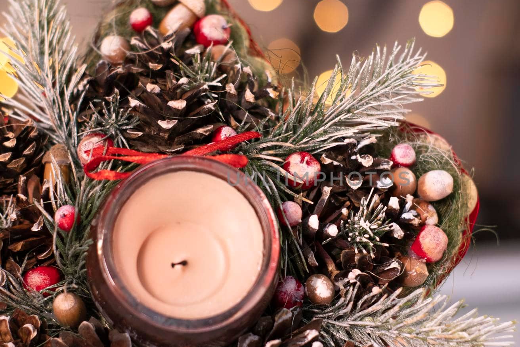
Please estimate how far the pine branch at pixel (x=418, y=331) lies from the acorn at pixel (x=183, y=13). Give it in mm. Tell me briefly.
My estimate is 163 mm.
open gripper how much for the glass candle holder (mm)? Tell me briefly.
I'd say 65 mm.
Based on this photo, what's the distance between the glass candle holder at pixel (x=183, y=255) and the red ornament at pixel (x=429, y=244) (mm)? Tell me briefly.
I'd say 97 mm.
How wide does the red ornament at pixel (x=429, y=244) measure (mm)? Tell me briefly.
Around 14 mm across.
